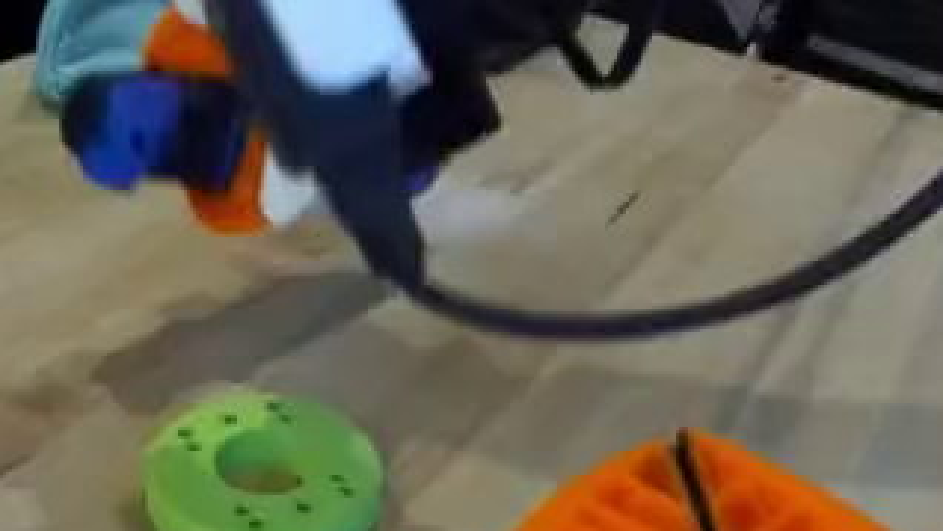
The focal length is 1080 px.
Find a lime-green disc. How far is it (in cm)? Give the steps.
Pixel: (259, 461)
Opposite edges: (146, 485), (381, 485)
Size in the image = 381 - 146 = 235 px
Actual size ≈ 8.5 cm
Depth = focal length * actual size / size in the image = 1080 * 8.5 / 235 = 39.1 cm
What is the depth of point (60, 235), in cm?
56.0
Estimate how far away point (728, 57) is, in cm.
89.9
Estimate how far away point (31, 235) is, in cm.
55.7
